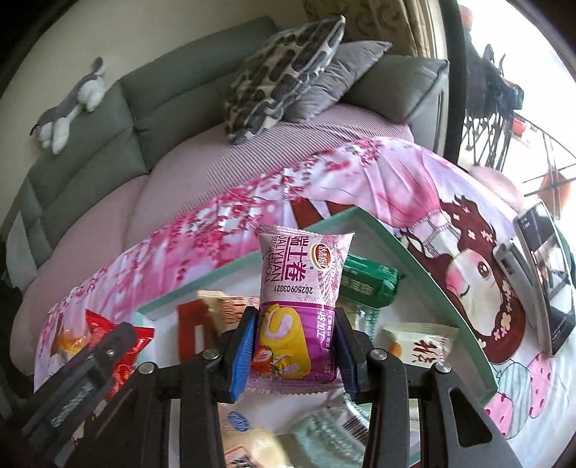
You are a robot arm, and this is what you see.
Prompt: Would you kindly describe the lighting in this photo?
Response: Daylight, brightest at the upper right.

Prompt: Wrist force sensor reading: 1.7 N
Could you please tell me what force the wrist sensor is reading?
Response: The wrist sensor is reading 1.7 N.

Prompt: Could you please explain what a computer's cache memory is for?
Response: Cache memory keeps frequently used data close to the processor so it can be accessed more quickly.

Prompt: For this image, determine the depth of the purple roll-cake packet seen at (302, 288). No need to be exact.
Response: Approximately 11 centimetres

Prompt: Who's farther from the camera here, point (242, 152) or point (345, 102)?
Response: Point (345, 102)

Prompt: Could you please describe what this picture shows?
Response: A gripper holds a purple packet above a tray of assorted packaged items on a floral-patterned cloth, with a cushioned sofa behind it.

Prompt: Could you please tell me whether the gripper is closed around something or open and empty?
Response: The gripper is closed around a purple packet.

Prompt: Verify: point (374, 313) has smaller depth from the camera than point (473, 219). Write 1 for yes and 0 for no.
Response: 1

